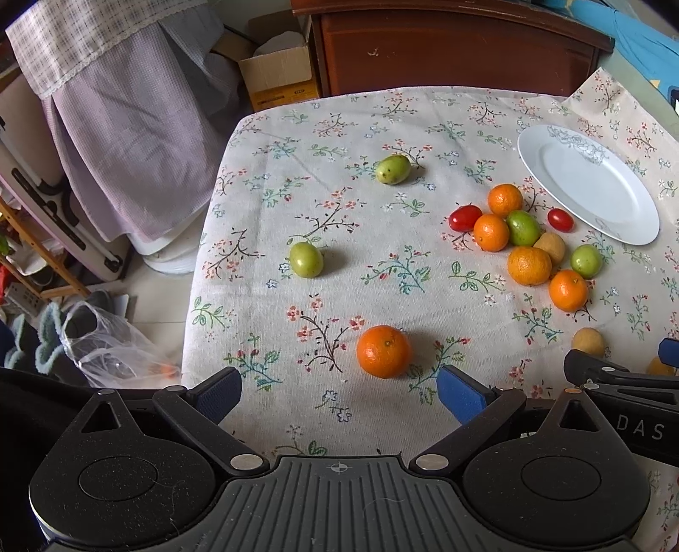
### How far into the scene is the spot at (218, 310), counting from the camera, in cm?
about 22.5 cm

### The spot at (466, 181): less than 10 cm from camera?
no

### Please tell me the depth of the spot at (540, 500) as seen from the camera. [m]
about 0.042 m

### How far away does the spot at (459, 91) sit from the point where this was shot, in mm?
about 363 mm

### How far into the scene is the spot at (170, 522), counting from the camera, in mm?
about 39 mm

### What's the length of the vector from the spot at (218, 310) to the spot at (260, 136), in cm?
about 24.3 cm

